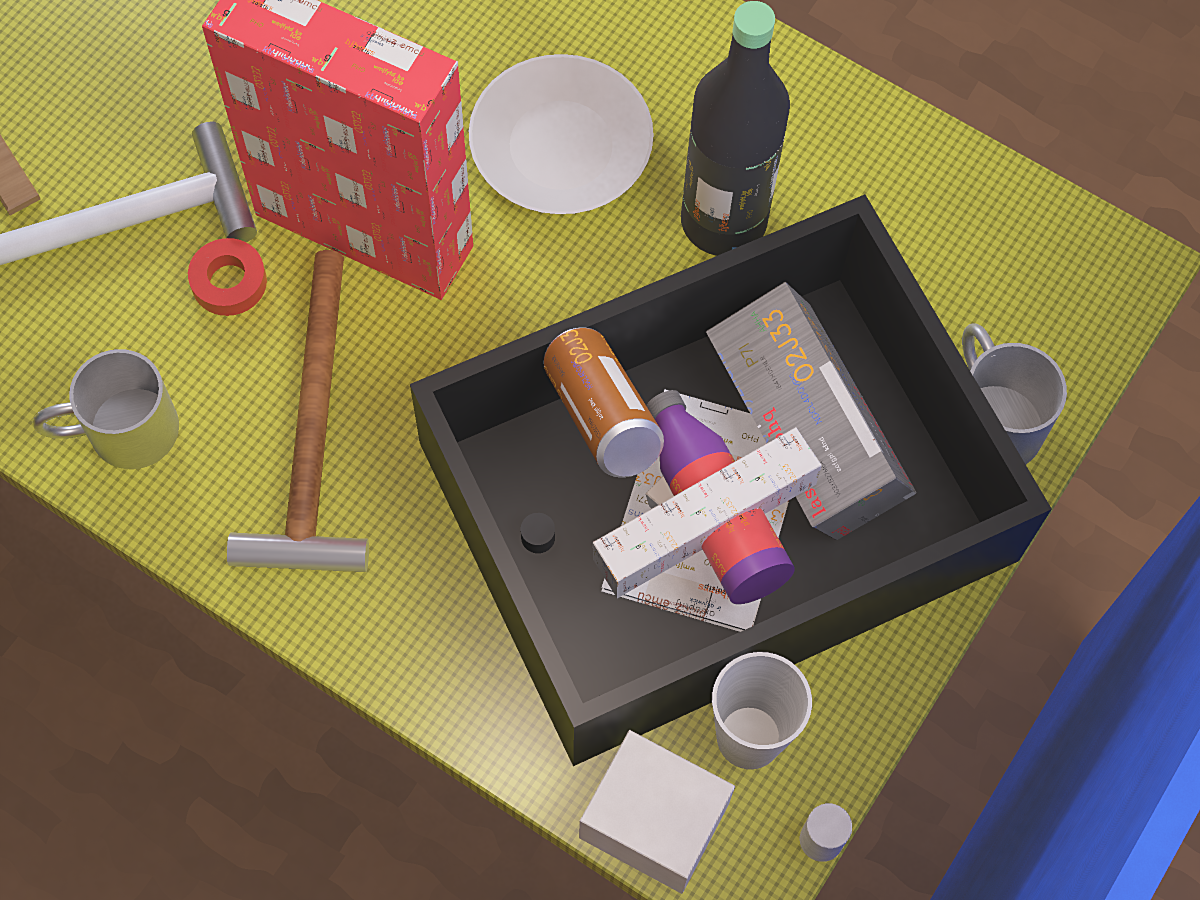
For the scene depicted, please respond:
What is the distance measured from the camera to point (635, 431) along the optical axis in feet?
4.888

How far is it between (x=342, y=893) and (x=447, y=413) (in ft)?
3.423

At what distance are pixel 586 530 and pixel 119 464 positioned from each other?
0.386m

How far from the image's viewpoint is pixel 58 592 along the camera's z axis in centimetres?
260.9

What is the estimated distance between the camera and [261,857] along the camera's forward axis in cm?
248.5

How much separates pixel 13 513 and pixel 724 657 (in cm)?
144.3

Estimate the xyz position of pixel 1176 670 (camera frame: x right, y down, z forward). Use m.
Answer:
(0.391, 0.149, 1.375)

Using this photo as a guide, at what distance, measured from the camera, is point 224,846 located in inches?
97.99

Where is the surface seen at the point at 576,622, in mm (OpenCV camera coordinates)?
(-19, 138, 1620)

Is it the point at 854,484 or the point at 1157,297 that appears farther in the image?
the point at 1157,297

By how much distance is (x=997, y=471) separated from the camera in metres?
1.576

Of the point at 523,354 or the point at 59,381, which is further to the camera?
the point at 59,381

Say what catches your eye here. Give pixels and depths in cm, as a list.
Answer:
- mug [117, 410]: 168.2 cm
- hammer [308, 450]: 164.9 cm

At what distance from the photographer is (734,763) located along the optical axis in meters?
1.573

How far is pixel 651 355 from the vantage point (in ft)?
5.579

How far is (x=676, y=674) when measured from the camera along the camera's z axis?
1.484 m

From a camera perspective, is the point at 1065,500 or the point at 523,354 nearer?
the point at 523,354

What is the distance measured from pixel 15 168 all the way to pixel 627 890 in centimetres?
81.0
